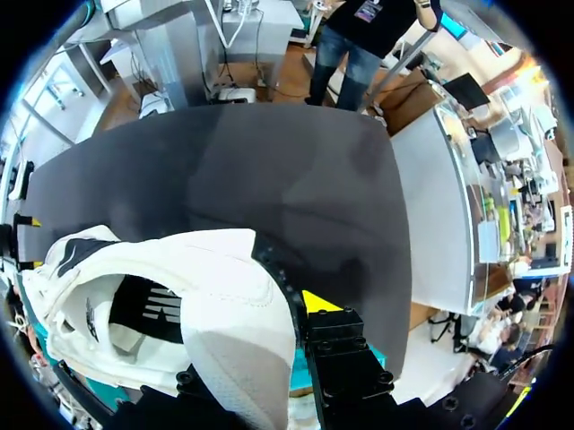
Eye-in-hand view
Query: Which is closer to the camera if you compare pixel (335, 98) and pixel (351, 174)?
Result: pixel (351, 174)
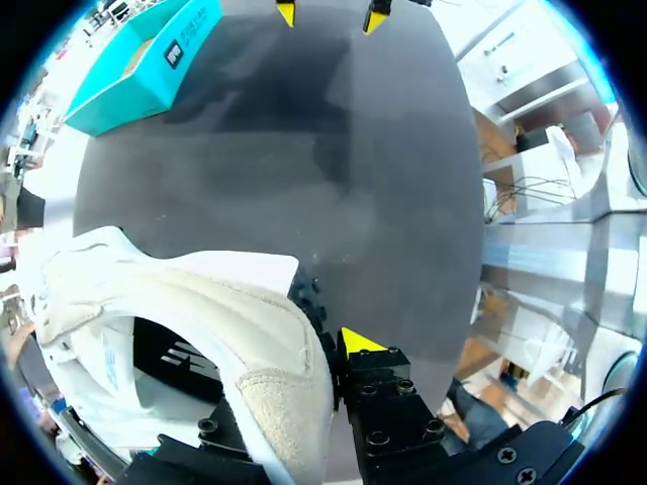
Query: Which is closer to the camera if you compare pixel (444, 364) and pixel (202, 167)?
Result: pixel (202, 167)
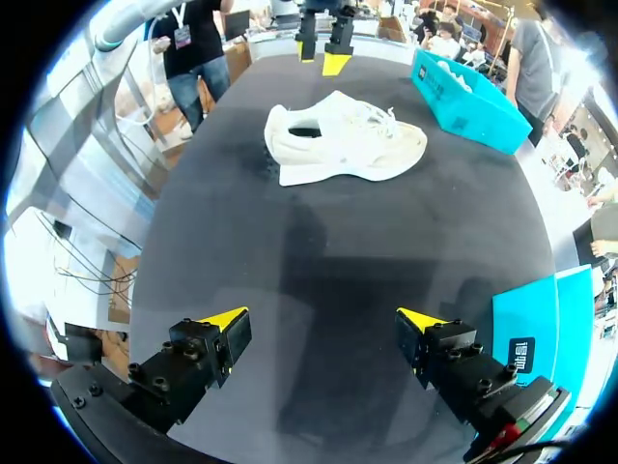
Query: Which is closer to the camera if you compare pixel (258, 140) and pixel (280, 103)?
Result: pixel (258, 140)
